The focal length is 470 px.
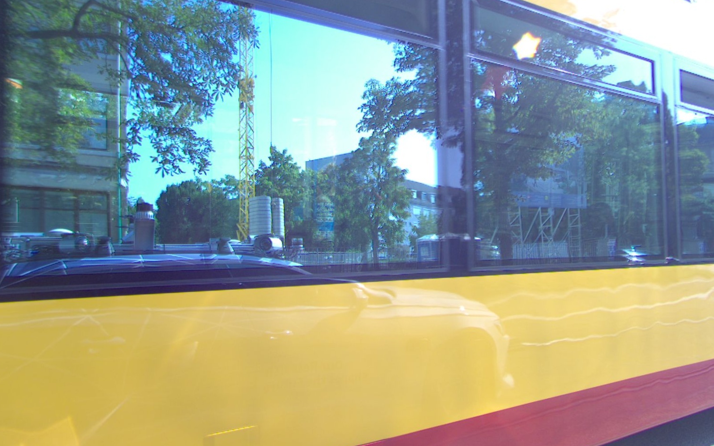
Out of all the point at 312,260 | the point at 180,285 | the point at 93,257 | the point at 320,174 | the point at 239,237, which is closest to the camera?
the point at 239,237

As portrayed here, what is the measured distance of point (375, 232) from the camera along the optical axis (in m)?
2.00

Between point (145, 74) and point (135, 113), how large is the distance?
0.37 metres

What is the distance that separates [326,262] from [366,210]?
1.13ft

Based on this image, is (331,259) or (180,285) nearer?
(331,259)

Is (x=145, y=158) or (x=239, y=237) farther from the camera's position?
(x=145, y=158)

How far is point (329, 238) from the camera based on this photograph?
212 cm

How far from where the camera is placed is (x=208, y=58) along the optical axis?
1559mm

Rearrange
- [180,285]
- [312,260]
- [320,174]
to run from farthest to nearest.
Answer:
[320,174], [180,285], [312,260]

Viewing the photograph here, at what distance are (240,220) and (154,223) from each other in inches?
102

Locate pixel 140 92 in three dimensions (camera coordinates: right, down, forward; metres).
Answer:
(-1.79, -1.03, 3.75)

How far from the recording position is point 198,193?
1.51 metres

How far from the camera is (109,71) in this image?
3475mm

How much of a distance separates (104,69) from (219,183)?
97.9 inches

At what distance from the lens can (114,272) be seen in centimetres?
355

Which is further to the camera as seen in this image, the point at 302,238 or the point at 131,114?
the point at 131,114

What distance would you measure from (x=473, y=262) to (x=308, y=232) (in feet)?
2.72

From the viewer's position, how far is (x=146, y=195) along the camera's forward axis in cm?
376

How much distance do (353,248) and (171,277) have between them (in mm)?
2327

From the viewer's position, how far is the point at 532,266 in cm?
237

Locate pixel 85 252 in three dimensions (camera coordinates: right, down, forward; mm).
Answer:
(-2150, 229, 3582)

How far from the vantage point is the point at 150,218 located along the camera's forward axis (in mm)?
3778

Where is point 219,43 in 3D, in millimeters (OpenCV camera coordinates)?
(-499, -624, 1663)
